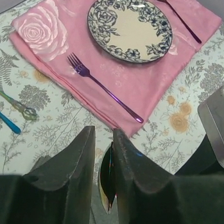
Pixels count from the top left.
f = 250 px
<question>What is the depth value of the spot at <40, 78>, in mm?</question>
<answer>The spot at <40, 78> sits about 527 mm away.</answer>
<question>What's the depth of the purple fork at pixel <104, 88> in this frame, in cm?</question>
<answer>Around 54.8 cm.</answer>
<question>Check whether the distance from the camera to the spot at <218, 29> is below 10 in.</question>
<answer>No</answer>
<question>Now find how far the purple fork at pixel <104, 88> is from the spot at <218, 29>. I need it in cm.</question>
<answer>It's about 40.6 cm.</answer>
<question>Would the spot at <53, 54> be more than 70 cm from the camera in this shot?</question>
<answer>No</answer>
